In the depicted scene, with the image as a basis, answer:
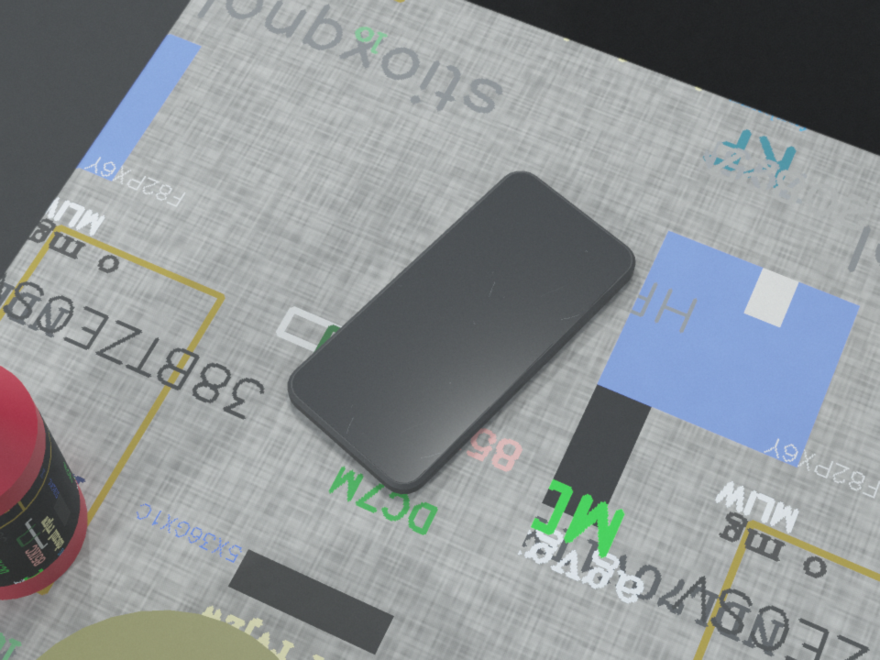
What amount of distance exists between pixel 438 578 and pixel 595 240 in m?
0.154

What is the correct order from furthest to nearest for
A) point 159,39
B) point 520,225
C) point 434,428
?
1. point 159,39
2. point 520,225
3. point 434,428

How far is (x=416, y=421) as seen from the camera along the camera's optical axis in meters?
0.598

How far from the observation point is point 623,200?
0.653 metres

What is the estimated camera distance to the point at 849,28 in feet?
3.228

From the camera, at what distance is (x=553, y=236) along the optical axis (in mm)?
635

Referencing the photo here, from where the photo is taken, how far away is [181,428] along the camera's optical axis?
1.983 feet

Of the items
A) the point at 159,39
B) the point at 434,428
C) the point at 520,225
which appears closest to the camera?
the point at 434,428

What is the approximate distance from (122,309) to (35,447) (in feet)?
0.419

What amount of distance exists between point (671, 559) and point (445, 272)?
14.4 centimetres

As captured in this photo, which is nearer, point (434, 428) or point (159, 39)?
point (434, 428)

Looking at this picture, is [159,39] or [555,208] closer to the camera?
[555,208]

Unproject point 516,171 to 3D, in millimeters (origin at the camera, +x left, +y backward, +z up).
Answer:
(-32, -650, 66)

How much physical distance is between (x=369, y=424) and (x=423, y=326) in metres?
0.047

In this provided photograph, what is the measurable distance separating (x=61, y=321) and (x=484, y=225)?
174mm

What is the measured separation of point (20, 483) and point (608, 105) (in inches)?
11.99

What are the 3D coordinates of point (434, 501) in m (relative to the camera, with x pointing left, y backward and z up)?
(0.002, -0.592, -0.065)

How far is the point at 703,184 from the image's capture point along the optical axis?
0.657 meters

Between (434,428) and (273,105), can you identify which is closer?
(434,428)

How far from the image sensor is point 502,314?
0.619m

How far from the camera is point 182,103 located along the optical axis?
674mm

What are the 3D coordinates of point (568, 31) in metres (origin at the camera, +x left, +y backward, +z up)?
(-0.091, -1.109, 0.211)

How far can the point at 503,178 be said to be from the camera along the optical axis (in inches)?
25.56
